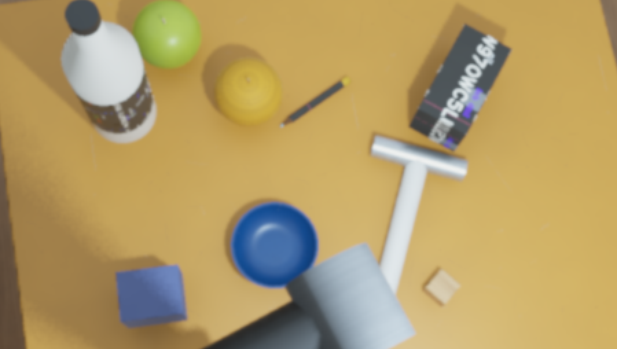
<question>How far away does the bowl @ x=274, y=245 sit from the point where this was shot? [millimetres] A rough figure will do. Leave out the unit.</question>
<answer>1192</answer>
<question>Give me the range from the camera to the pencil @ x=316, y=100. [millimetres] A rough figure will do. Leave out the unit.</question>
<answer>1229</answer>
<question>Is the camera closer to the box @ x=461, y=88 than to pixel x=293, y=315?</question>
<answer>No.</answer>
<question>Determine whether the cube @ x=441, y=287 is located at a distance greater than 600 mm from the camera.</question>
<answer>Yes.</answer>
